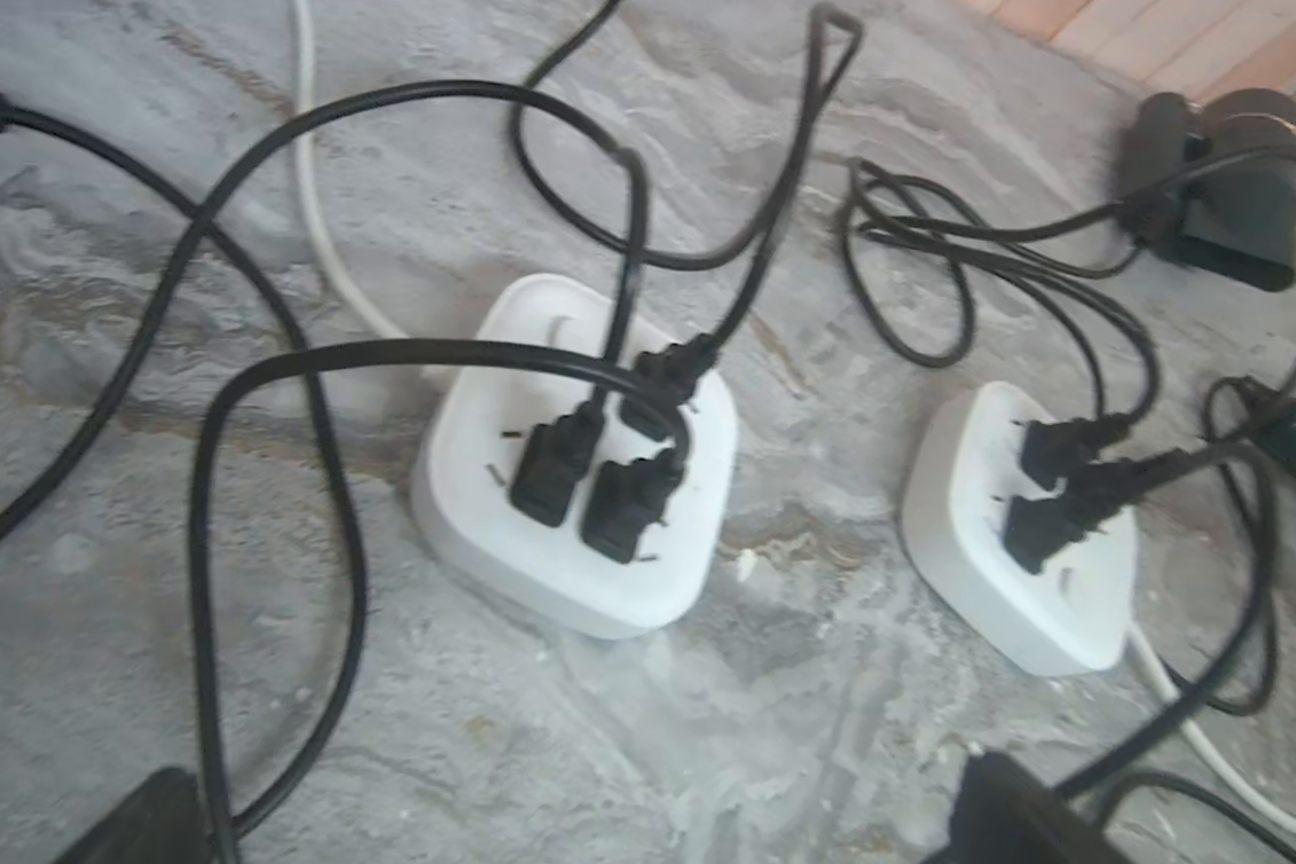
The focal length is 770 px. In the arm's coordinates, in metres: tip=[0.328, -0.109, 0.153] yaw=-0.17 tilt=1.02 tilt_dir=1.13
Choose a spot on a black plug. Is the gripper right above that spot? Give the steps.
Black plug: pixel (559, 444)
Where the gripper would land: (382, 799)
Error right in the picture ~ 0.029 m
Error up in the picture ~ 0.080 m
Picture right, in the arm's axes = (cos(yaw), sin(yaw)) = (cos(-0.17), sin(-0.17)) = (0.986, -0.169)
Picture up, in the arm's axes = (-sin(yaw), cos(yaw)) = (0.169, 0.986)
Move = error right * picture right + error up * picture up = 0.029 * (0.986, -0.169) + 0.080 * (0.169, 0.986) = (0.042, 0.074) m
Target = tip + move = (0.328, -0.109) + (0.042, 0.074) = (0.370, -0.035) m
Distance to move = sqrt(0.042**2 + 0.074**2) = 0.085 m
Lined up (within 0.02 m)? 0.085 >= 0.02, so no
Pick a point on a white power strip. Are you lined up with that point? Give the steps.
White power strip: pixel (605, 596)
Where the gripper would land: (382, 799)
Error right in the picture ~ 0.053 m
Error up in the picture ~ 0.048 m
Picture right, in the arm's axes = (cos(yaw), sin(yaw)) = (cos(-0.17), sin(-0.17)) = (0.986, -0.169)
Picture up, in the arm's axes = (-sin(yaw), cos(yaw)) = (0.169, 0.986)
Move = error right * picture right + error up * picture up = 0.053 * (0.986, -0.169) + 0.048 * (0.169, 0.986) = (0.060, 0.038) m
Target = tip + move = (0.328, -0.109) + (0.060, 0.038) = (0.388, -0.071) m
Distance to move = sqrt(0.060**2 + 0.038**2) = 0.071 m
Lined up (within 0.02 m)? 0.071 >= 0.02, so no
